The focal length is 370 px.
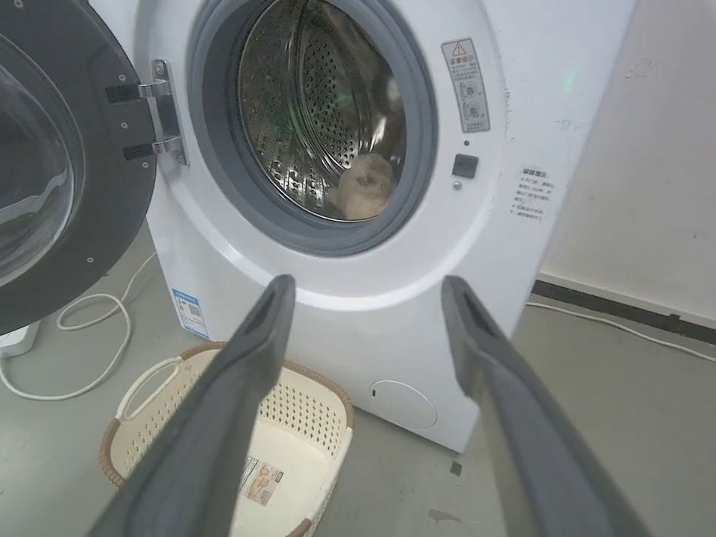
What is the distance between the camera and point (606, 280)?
0.875 meters

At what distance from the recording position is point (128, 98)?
17.95 inches

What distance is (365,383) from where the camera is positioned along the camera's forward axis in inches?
23.66

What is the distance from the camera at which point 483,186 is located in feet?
1.215

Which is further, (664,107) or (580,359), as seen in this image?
(580,359)

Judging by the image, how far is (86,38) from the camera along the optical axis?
0.390 meters

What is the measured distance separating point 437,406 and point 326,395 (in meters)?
0.170

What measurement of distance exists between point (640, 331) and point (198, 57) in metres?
1.066

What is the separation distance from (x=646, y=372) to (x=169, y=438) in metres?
0.995

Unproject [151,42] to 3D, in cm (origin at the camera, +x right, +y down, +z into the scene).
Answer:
(-27.1, -29.5, 46.1)

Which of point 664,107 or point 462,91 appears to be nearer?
point 462,91

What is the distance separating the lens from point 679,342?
838 mm

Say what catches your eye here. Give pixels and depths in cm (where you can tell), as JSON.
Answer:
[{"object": "power strip", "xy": [2, 339]}, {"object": "machine", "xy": [368, 328], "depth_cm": 52.6}]

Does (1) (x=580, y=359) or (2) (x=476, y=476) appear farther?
(1) (x=580, y=359)

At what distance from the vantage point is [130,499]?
52mm

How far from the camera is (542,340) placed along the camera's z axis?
848 millimetres

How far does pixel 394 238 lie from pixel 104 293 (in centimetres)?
85.2

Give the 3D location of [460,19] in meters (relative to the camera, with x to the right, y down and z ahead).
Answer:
(0.088, -0.215, 0.307)
